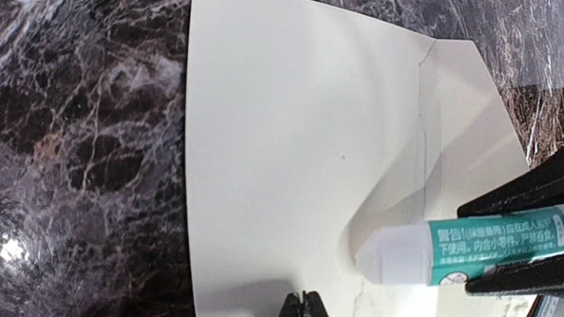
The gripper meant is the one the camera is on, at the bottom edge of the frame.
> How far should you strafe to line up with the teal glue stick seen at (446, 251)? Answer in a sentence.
Seen from the wrist camera, the teal glue stick is offset from the fingertips by 4.4 cm to the right.
